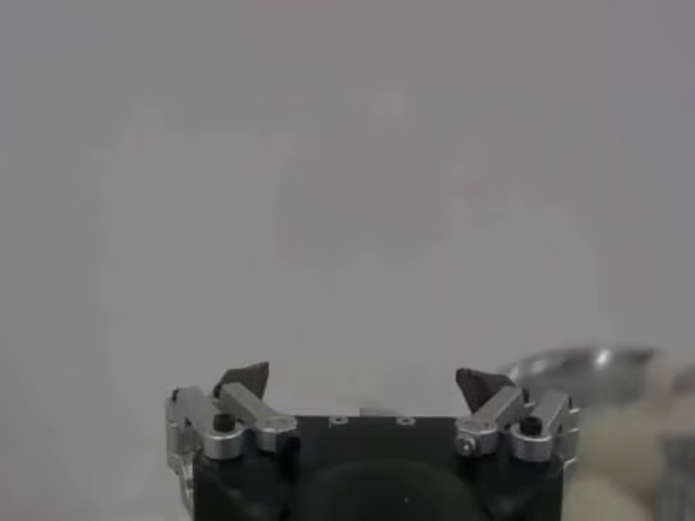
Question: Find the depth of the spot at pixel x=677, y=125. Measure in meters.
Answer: Around 0.498 m

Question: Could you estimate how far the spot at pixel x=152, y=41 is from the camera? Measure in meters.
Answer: Around 0.434 m

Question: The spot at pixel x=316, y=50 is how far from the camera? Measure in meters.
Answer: Around 0.463 m

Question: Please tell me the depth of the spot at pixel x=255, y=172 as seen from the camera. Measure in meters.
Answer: Around 0.483 m

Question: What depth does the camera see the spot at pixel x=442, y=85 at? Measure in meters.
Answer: Around 0.488 m

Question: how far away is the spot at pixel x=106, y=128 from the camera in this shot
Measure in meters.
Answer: Around 0.447 m

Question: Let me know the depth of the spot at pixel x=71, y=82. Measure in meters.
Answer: Around 0.431 m

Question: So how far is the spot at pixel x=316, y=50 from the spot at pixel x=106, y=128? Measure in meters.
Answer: Around 0.219 m

